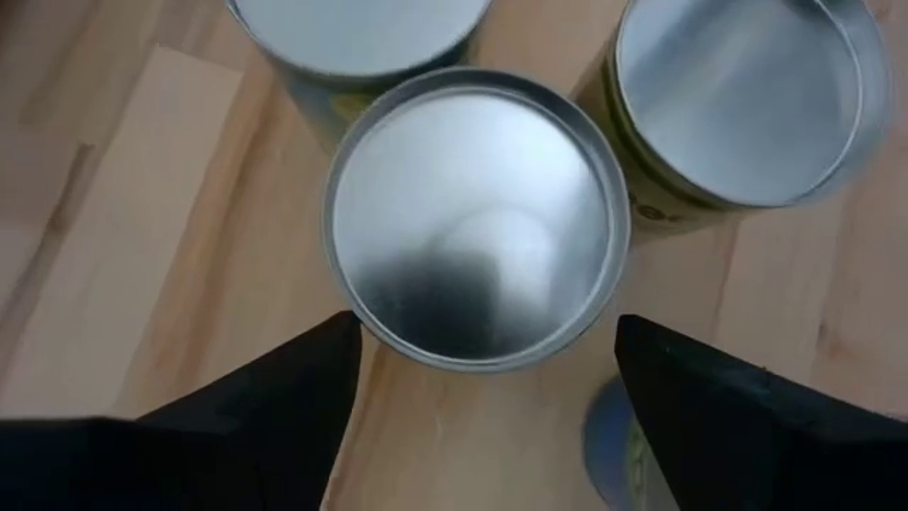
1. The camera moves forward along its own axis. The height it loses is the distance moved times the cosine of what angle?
roughly 7°
